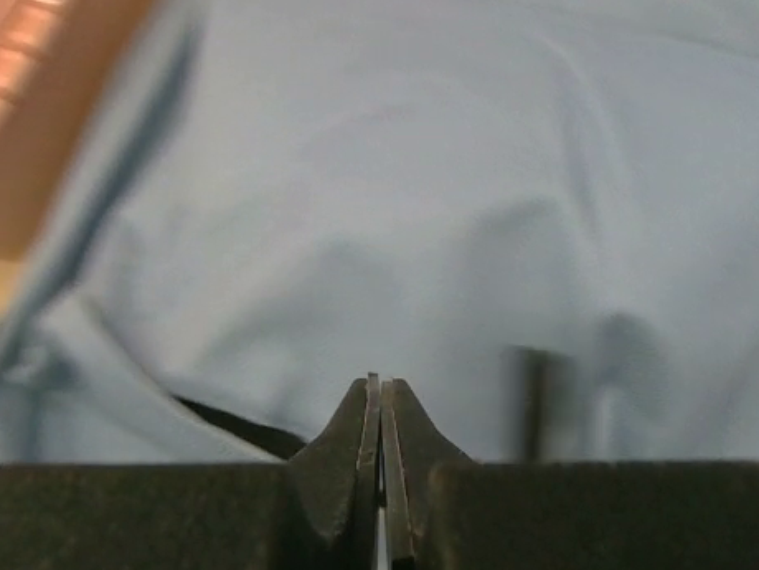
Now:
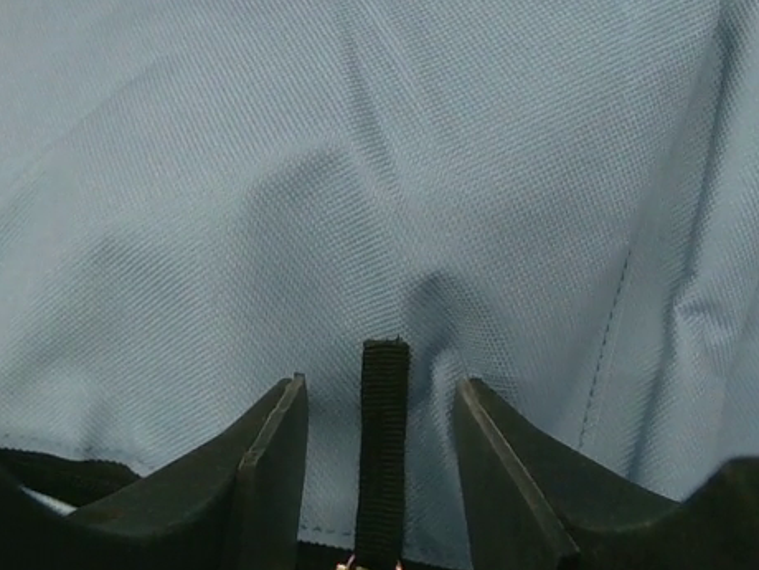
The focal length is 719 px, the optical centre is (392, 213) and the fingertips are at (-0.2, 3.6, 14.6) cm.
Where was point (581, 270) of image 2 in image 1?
[741, 336]
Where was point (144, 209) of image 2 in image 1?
[369, 222]
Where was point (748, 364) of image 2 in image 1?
out of view
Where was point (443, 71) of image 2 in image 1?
[647, 155]
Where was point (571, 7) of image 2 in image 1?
out of view
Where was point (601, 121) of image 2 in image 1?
out of view
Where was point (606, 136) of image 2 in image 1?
out of view
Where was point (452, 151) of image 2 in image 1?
[648, 217]
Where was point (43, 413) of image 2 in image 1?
[244, 380]
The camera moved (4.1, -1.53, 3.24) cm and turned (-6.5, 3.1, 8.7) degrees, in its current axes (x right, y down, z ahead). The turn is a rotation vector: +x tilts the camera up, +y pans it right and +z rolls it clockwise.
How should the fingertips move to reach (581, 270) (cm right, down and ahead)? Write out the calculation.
In image 1: (741, 336)
Lens distortion: small
Corrected for the turn = (741, 336) rotated by (6.5, -3.1, -8.7) degrees = (699, 202)
Parallax in x = 699 - 581 = 118 px
Pixels from centre = 699 - 392 = 307 px
Depth = (focal length × move right - pixels from centre × move ahead) / parallax = (719 × 4.1 - 307 × 3.24) / 118 = (2947.9 - 994.68) / 118 = 1953.22 / 118 = 16.6 cm
Right of the camera = (x - centre x) × depth / focal length = (581 - 392) × 16.6 / 719 = 4.4 cm
Down from the camera = (y - centre y) × depth / focal length = (270 - 213) × 16.6 / 719 = 1.3 cm
Offset = (right, down, depth) - fingertips = (4.4, 1.3, 16.6) - (-0.2, 3.6, 14.6) = (4.6, -2.3, 2.0) cm
Between the fingers? no
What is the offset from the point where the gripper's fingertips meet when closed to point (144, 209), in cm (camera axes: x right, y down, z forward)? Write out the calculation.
In image 1: (369, 222)
Lens distortion: small
Corrected for the turn = (369, 222) rotated by (6.5, -3.1, -8.7) degrees = (325, 147)
Parallax in x = 325 - 144 = 181 px
Pixels from centre = 325 - 392 = -67 px
Depth = (focal length × move right - pixels from centre × move ahead) / parallax = (719 × 4.1 - (-67) × 3.24) / 181 = (2947.9 - (-217.08)) / 181 = 3164.98 / 181 = 17.5 cm
Right of the camera = (x - centre x) × depth / focal length = (144 - 392) × 17.5 / 719 = -6.0 cm
Down from the camera = (y - centre y) × depth / focal length = (209 - 213) × 17.5 / 719 = -0.1 cm
Offset = (right, down, depth) - fingertips = (-6.0, -0.1, 17.5) - (-0.2, 3.6, 14.6) = (-5.8, -3.7, 2.9) cm
Between the fingers? no
